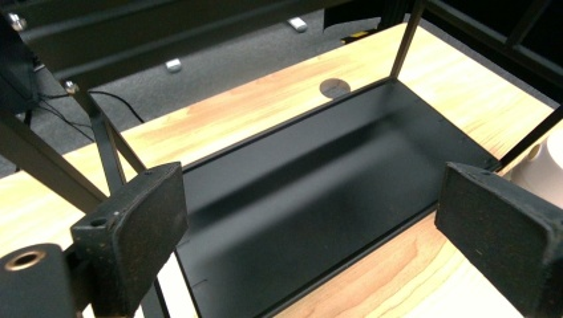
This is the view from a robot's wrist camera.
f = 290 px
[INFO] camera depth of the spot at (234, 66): 153.4 cm
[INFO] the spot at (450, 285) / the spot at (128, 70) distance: 33.9 cm
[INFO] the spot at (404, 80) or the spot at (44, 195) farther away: the spot at (404, 80)
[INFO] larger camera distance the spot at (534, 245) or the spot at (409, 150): the spot at (409, 150)
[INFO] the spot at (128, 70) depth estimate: 21.1 cm
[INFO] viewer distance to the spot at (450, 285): 27.5 cm
